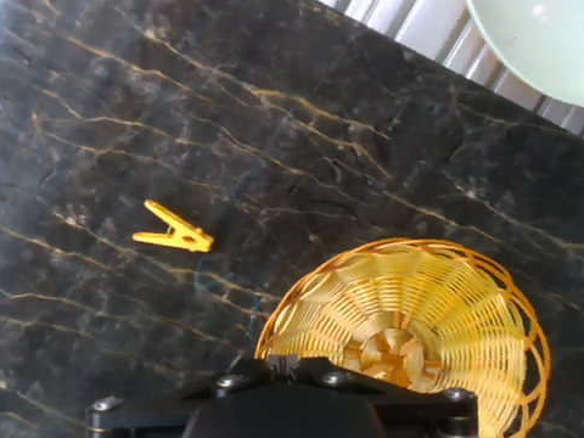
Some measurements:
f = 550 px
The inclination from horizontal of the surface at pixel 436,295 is 11 degrees.
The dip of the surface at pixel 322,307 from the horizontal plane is 25 degrees.
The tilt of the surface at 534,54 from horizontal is 45 degrees.
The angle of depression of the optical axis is 77 degrees.
